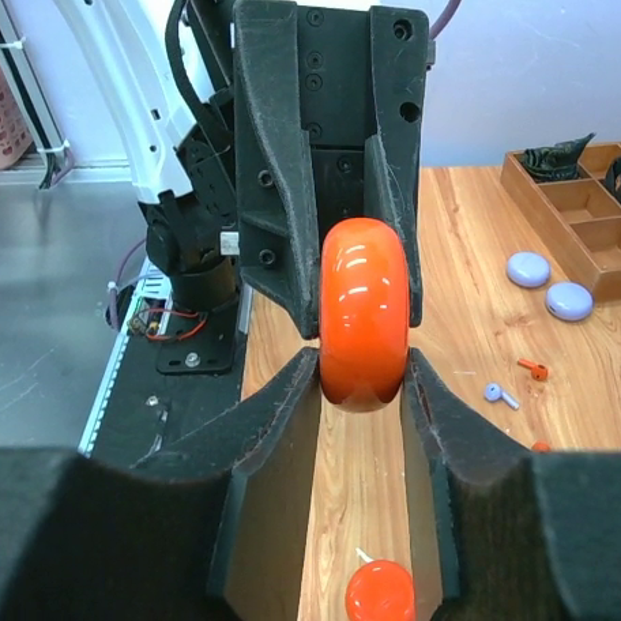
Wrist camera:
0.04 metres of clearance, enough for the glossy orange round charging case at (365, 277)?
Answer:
Yes.
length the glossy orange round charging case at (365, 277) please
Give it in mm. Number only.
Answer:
45
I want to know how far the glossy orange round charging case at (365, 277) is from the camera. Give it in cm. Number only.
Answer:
11.6
